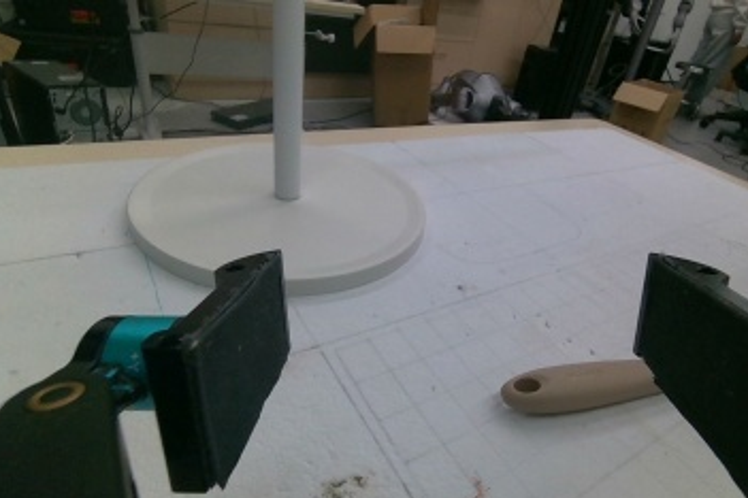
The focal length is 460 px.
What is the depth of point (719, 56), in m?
3.43
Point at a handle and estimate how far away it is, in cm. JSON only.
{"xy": [576, 388], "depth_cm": 22.8}
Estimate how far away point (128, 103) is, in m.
2.03
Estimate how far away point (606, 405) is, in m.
0.24
